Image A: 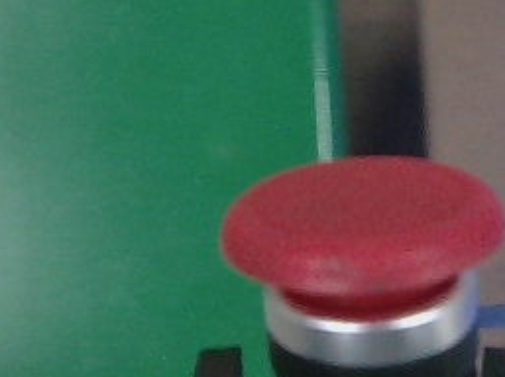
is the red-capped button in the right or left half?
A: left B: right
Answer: B
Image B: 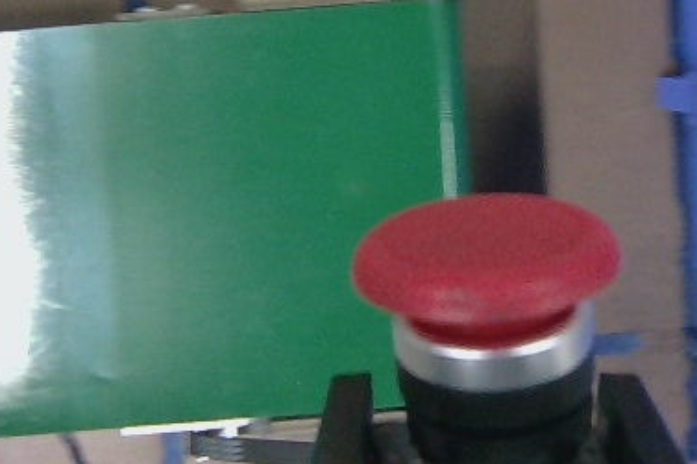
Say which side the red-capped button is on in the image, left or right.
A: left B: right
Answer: B
